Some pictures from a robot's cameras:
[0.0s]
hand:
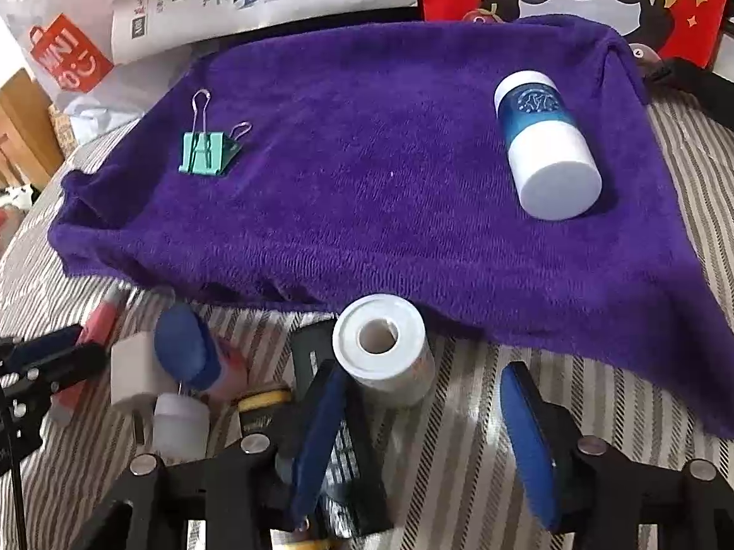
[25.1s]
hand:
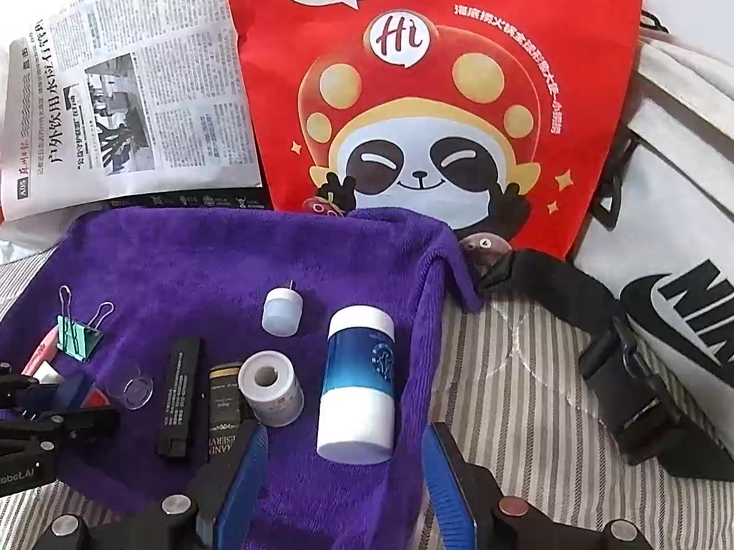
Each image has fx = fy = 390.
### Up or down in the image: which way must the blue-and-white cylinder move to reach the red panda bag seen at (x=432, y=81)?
up

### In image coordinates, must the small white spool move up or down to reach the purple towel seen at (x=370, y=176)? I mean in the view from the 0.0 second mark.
up

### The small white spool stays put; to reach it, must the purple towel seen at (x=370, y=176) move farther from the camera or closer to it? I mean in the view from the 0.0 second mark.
closer

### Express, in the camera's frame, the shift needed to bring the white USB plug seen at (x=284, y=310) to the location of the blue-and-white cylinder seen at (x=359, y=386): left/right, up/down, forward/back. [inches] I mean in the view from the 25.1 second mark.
1.7 to the right, 1.5 down, 2.0 back

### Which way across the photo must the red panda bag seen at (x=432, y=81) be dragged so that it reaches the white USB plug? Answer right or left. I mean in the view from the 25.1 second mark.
left

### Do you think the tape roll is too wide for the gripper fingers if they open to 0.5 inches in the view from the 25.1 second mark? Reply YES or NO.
YES

